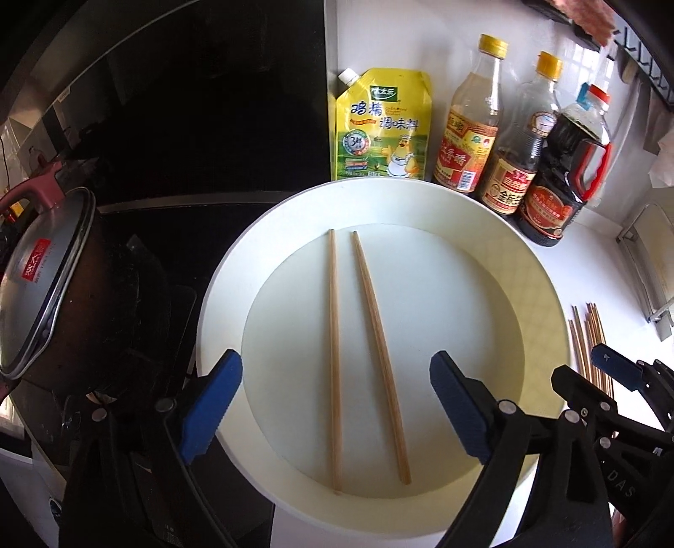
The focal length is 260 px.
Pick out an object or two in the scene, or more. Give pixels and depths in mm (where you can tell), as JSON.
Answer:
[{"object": "white counter", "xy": [598, 253]}, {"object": "yellow pouch", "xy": [381, 127], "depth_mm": 292}, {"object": "lidded pot", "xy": [46, 287]}, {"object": "white bowl", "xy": [236, 270], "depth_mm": 197}]

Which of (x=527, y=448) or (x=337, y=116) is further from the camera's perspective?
(x=337, y=116)

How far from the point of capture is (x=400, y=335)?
211 millimetres

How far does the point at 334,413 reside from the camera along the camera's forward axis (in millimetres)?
176

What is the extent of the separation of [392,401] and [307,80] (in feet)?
1.004

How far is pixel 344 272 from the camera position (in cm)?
24.5

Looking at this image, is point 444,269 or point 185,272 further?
point 185,272

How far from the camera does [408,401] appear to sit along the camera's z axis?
7.11 inches

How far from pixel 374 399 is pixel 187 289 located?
23.0 centimetres

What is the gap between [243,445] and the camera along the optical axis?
131 millimetres

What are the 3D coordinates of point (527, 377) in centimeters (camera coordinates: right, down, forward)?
(17.5, 8.7, 17.7)

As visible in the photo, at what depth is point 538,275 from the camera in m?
0.184

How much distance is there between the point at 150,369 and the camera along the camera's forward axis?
0.168 m

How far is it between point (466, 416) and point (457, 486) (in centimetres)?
12.9

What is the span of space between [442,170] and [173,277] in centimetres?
36.8

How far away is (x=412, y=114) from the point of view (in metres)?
0.272

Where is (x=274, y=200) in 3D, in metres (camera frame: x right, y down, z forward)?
(-0.085, -0.113, 0.338)

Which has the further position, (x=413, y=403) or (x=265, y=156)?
(x=265, y=156)
